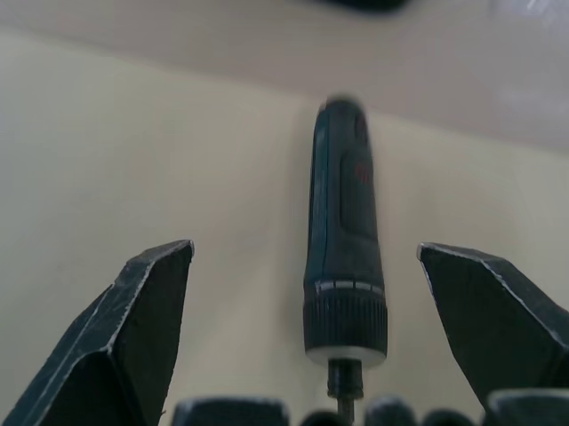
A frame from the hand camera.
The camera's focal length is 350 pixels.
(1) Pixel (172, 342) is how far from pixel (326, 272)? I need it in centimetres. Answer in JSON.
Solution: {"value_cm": 8.4}
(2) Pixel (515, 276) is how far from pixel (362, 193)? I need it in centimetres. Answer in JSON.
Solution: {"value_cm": 11.1}
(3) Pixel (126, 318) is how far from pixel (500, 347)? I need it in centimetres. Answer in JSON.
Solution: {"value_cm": 7.3}
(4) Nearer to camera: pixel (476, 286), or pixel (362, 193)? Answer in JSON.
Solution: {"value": "pixel (476, 286)"}
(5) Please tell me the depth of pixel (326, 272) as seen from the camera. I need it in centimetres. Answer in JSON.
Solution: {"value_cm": 15.2}
